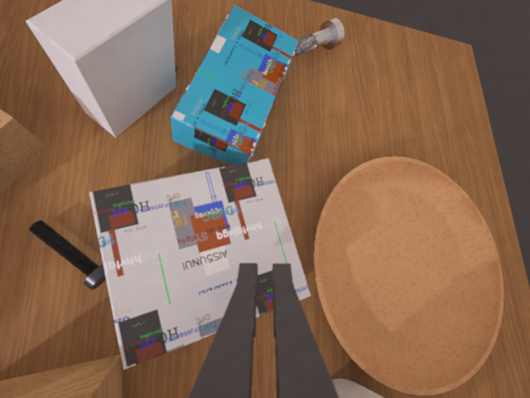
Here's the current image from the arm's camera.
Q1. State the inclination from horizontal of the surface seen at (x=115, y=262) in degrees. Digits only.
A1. 0

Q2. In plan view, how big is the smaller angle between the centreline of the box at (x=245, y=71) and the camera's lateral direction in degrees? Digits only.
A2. 70

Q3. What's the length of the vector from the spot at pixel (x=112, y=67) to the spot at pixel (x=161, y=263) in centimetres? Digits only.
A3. 9.9

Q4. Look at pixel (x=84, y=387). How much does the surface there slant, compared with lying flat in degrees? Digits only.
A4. 90

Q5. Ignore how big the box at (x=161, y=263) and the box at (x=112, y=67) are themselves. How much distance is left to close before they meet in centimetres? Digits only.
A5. 4.6

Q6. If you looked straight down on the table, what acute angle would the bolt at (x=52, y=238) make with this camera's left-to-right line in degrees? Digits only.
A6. 38

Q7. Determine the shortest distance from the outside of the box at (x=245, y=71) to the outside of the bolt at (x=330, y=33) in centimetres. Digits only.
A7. 0.7

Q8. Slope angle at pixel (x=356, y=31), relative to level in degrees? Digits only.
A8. 0

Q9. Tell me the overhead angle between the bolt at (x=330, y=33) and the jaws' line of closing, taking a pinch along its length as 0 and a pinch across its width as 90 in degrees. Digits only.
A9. 35

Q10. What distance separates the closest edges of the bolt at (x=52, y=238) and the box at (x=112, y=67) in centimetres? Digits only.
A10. 6.4

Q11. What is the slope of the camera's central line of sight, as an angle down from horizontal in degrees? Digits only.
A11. 69

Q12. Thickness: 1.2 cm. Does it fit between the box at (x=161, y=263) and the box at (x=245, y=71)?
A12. no

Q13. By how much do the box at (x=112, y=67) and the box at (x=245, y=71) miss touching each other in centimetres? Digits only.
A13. 1.6

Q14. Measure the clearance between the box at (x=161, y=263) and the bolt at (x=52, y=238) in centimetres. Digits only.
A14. 0.3

